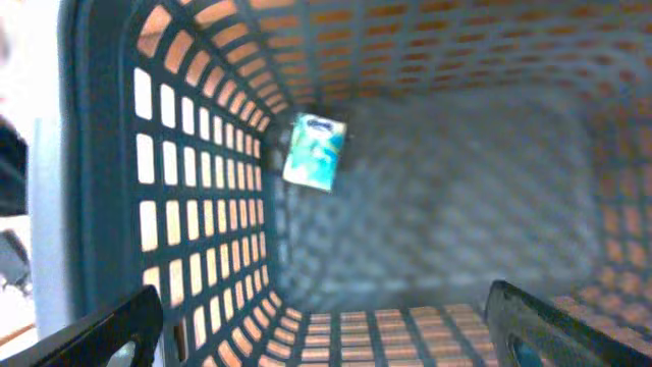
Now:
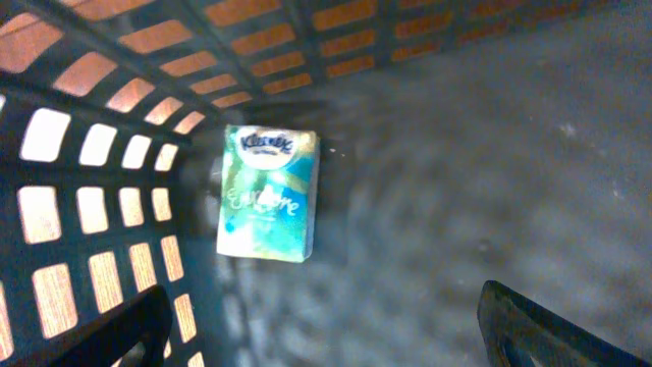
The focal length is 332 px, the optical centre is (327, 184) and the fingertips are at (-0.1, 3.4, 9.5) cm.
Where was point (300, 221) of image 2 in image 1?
[332, 169]
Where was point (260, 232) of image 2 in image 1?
[310, 171]
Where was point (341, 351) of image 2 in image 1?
[339, 246]
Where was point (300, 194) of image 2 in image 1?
[334, 154]
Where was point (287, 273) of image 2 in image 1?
[315, 200]
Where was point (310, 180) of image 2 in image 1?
[339, 148]
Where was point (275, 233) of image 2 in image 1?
[318, 173]
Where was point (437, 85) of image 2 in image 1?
[412, 110]
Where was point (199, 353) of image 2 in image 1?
[262, 231]
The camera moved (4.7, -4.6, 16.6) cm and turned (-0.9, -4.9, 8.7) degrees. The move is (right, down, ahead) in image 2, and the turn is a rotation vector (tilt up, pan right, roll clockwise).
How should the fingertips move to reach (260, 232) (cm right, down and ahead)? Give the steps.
In image 1: (310, 171)
Lens distortion: small
Corrected for the turn = (310, 171) rotated by (0.9, 4.9, -8.7) degrees = (336, 166)
Parallax in x = 336 - 260 = 76 px
Pixels from centre = 336 - 327 = 9 px
Depth = (focal length × move right - pixels from centre × move ahead) / parallax = (332 × 4.7 - 9 × 16.6) / 76 = (1560.4 - 149.4) / 76 = 1411 / 76 = 18.6 cm
Right of the camera = (x - centre x) × depth / focal length = (260 - 327) × 18.6 / 332 = -3.8 cm
Down from the camera = (y - centre y) × depth / focal length = (232 - 184) × 18.6 / 332 = 2.7 cm
From the fingertips = (right, down, depth) - fingertips = (-3.8, 2.7, 18.6) - (-0.1, 3.4, 9.5) = (-3.7, -0.7, 9.1) cm
Between the fingers? no
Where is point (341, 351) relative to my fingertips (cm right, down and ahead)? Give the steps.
In image 1: (339, 246)
Lens distortion: small
Corrected for the turn = (339, 246) rotated by (0.9, 4.9, -8.7) degrees = (376, 236)
Parallax in y = 236 - 351 = -115 px
Pixels from centre = 236 - 184 = 52 px
Depth = (focal length × move down - pixels from centre × move ahead) / parallax = (332 × (-4.6) - 52 × 16.6) / (-115) = (-1527.2 - 863.2) / (-115) = -2390.4 / (-115) = 20.8 cm
Right of the camera = (x - centre x) × depth / focal length = (341 - 327) × 20.8 / 332 = 0.9 cm
Down from the camera = (y - centre y) × depth / focal length = (351 - 184) × 20.8 / 332 = 10.5 cm
From the fingertips = (right, down, depth) - fingertips = (0.9, 10.5, 20.8) - (-0.1, 3.4, 9.5) = (1.0, 7.1, 11.3) cm
Between the fingers? no
